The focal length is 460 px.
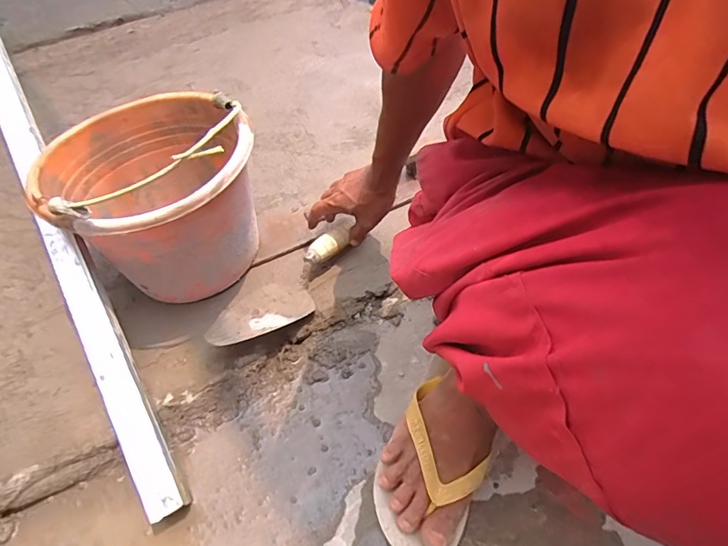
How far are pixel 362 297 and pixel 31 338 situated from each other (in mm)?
431

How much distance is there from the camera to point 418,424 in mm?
481

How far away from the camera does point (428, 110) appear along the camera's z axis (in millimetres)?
499

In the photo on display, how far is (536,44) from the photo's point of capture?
17.2cm

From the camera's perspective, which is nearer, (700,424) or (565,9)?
(700,424)

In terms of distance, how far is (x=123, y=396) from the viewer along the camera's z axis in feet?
1.636

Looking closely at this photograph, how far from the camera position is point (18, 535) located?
48.5 cm

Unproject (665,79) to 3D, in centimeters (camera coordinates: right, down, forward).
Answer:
(9.3, -6.0, 14.1)

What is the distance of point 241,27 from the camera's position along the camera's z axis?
137.0 cm

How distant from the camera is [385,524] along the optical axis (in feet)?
1.491

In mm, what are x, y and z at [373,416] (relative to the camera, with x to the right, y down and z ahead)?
(10, 168, 543)

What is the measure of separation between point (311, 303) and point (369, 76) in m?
0.704

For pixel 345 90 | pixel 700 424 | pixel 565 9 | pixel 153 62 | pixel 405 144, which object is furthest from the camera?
pixel 153 62

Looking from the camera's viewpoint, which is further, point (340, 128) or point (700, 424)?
point (340, 128)

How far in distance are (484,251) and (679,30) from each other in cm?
11.0

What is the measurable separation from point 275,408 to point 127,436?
16.0cm

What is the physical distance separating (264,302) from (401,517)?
11.79 inches

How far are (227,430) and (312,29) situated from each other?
1.185m

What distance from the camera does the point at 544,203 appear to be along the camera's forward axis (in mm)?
213

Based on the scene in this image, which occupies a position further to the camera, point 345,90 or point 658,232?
point 345,90

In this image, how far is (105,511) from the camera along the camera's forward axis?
19.50 inches

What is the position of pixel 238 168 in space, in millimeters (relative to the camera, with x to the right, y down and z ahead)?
(-144, -119, 514)

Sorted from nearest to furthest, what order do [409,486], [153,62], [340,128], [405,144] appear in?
[409,486] < [405,144] < [340,128] < [153,62]
